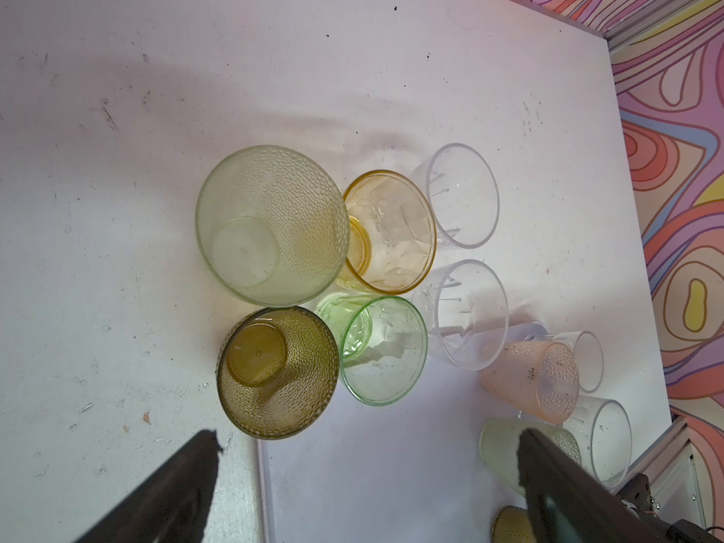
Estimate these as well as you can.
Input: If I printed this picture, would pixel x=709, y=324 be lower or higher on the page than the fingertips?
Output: Higher.
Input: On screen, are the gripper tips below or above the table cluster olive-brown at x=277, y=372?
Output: Below.
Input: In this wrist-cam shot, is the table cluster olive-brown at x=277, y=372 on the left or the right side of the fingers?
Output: Left.
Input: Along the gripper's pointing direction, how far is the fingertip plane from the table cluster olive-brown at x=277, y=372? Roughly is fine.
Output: Approximately 14 centimetres.
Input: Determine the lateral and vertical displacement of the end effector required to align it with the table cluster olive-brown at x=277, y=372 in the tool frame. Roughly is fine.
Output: Left 7 centimetres, down 10 centimetres.
